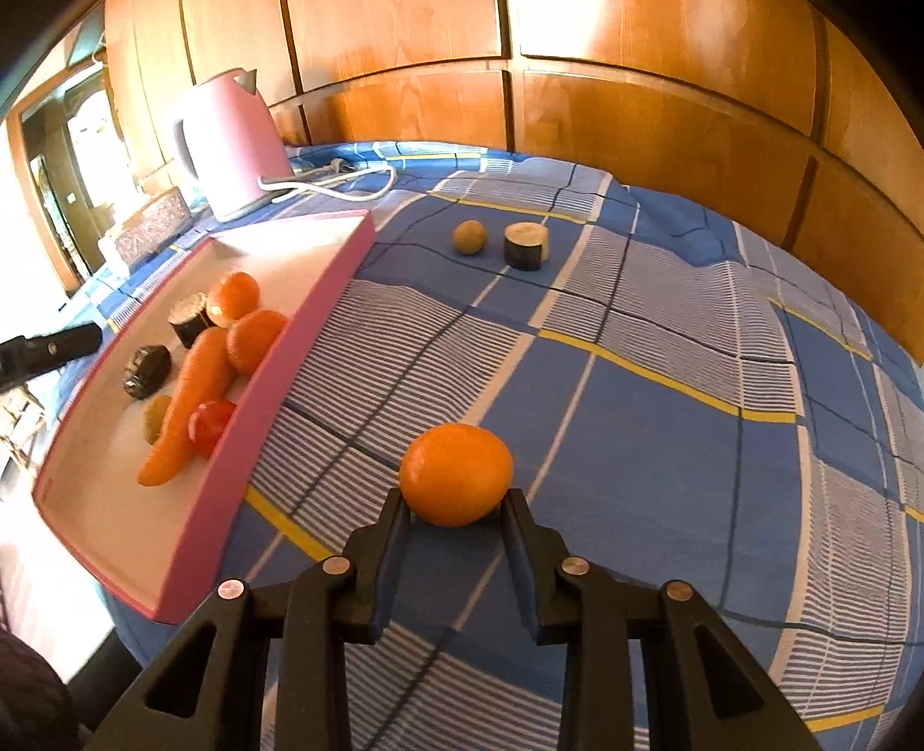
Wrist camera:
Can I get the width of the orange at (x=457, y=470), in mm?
34 millimeters
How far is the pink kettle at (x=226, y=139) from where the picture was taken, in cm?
31.1 centimeters
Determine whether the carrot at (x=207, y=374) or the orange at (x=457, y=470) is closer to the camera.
the orange
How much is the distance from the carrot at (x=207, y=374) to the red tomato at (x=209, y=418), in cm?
3.5 centimeters
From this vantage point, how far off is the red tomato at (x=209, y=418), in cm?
13.4 centimeters
